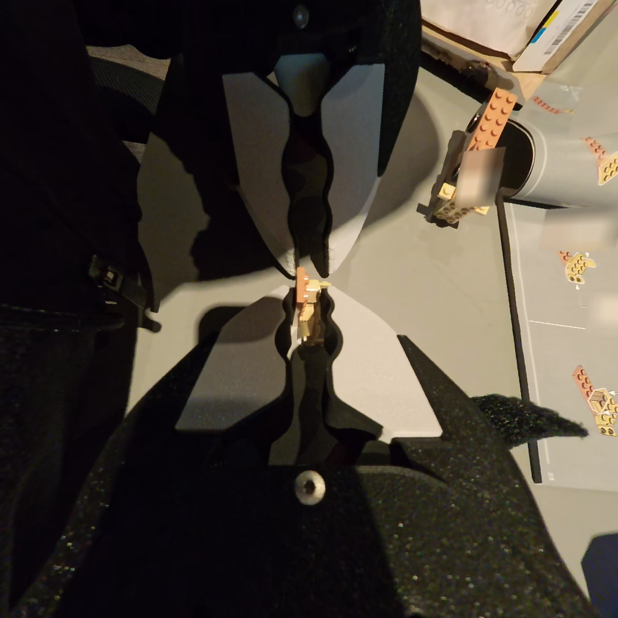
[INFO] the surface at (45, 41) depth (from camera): 108 millimetres
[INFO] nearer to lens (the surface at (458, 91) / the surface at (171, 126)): The surface at (171, 126)
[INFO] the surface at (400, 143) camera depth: 205 millimetres
